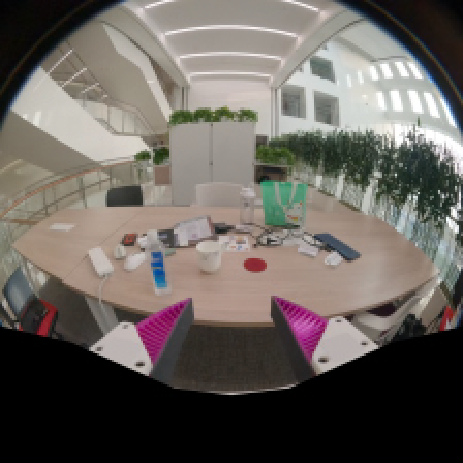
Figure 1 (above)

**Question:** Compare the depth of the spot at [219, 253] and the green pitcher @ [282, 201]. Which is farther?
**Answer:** The green pitcher @ [282, 201]

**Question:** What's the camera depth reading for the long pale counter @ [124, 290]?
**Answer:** Approx. 20 inches

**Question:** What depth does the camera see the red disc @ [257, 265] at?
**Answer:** Approx. 27 inches

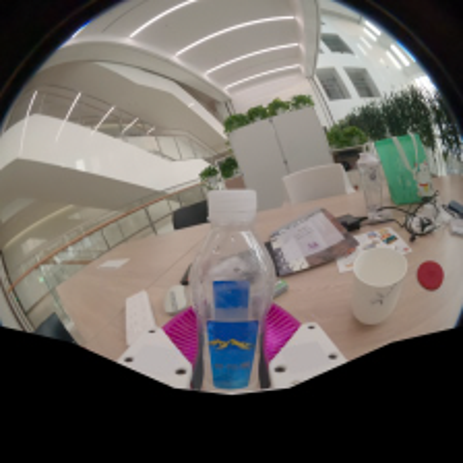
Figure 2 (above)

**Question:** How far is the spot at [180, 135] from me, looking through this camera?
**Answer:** Approx. 204 inches

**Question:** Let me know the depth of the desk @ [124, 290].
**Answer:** Approx. 23 inches

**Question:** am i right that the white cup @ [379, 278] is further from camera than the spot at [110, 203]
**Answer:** Nope

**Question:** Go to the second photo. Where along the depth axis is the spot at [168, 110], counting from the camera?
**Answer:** Approx. 168 inches

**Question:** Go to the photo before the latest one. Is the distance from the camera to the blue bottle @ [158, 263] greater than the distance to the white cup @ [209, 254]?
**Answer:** Nope

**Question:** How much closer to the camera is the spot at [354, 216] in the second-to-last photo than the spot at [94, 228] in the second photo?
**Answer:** 62 inches

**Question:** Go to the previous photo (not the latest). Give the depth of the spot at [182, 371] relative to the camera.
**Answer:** Approx. 40 inches

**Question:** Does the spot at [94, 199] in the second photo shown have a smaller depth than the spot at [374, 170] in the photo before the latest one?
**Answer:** Nope

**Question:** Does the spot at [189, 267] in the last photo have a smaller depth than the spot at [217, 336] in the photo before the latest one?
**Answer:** Yep

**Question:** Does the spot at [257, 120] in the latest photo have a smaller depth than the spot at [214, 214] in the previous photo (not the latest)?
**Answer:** Nope

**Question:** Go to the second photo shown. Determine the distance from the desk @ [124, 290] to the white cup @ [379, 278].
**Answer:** Approx. 30 inches

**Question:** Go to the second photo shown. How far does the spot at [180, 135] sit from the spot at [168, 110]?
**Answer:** Approx. 41 inches

